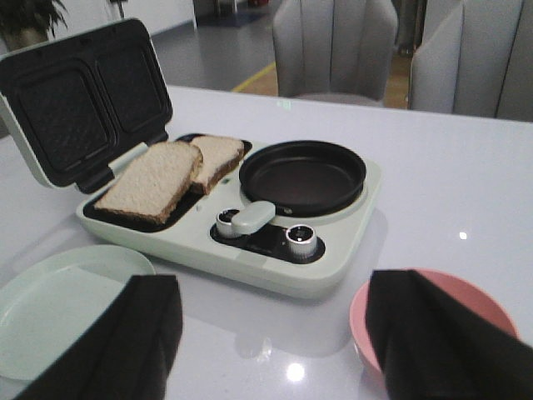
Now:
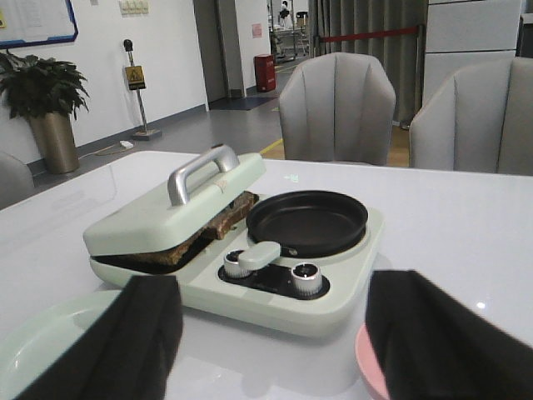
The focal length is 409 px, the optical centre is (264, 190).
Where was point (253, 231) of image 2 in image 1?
[246, 185]
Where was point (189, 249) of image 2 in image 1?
[177, 206]
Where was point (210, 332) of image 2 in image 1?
[203, 289]
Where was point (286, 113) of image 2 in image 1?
[280, 38]
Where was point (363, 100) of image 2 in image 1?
[363, 25]
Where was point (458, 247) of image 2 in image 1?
[455, 201]
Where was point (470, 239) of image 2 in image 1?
[467, 192]
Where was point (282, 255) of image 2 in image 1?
[277, 214]
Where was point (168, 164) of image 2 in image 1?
hidden
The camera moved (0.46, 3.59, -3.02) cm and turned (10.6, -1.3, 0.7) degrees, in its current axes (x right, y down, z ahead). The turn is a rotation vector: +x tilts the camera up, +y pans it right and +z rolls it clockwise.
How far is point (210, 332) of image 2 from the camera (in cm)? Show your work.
In image 1: (203, 289)
Lens distortion: small
Without the rotation = (203, 289) rotated by (-10.6, 1.3, -0.7) degrees = (211, 374)
Disparity in y = 374 − 332 = 42 px
Pixels from centre = 374 − 190 = 184 px
Depth = (focal length × move down − pixels from centre × move ahead) / disparity = (409 × 3.59 − 184 × (-3.02)) / 42 = (1468.31 − (-555.68)) / 42 = 2023.99 / 42 = 48.2 cm
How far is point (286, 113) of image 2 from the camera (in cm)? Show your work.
In image 1: (280, 38)
Lens distortion: small
Without the rotation = (280, 38) rotated by (-10.6, 1.3, -0.7) degrees = (287, 119)
Disparity in y = 119 − 113 = 6 px, too small to triangulate
Depth by eye ≈ 176.7 cm
